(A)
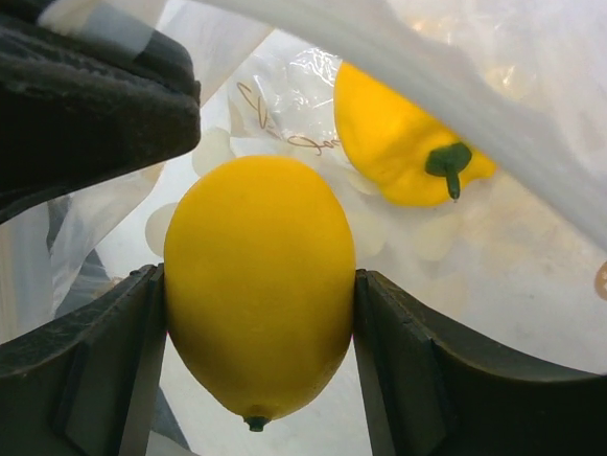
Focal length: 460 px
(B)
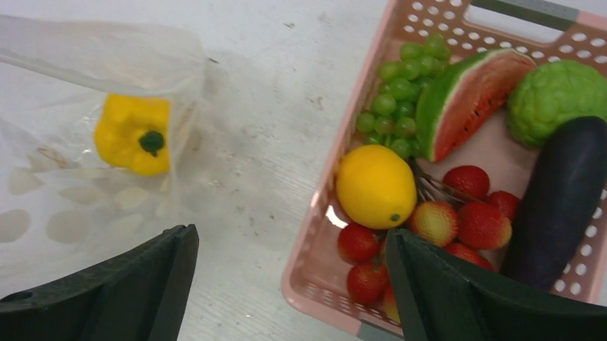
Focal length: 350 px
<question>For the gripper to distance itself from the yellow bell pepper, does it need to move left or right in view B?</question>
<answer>right</answer>
